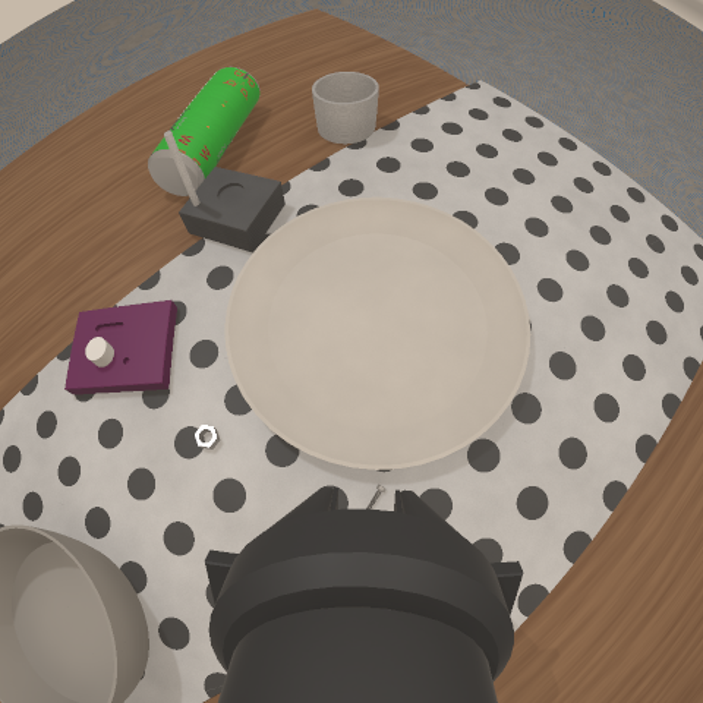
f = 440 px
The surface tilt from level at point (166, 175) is 90°.
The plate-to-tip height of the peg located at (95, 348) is 1.1 cm.
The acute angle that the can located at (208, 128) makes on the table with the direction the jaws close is 81°.
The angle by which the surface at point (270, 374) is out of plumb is 66°.
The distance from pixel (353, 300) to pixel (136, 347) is 14.8 cm.
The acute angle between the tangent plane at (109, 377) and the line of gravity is 90°.
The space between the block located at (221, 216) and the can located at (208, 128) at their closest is 0.5 cm.
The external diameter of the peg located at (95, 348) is 1.7 cm.
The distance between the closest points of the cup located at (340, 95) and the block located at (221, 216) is 8.2 cm.
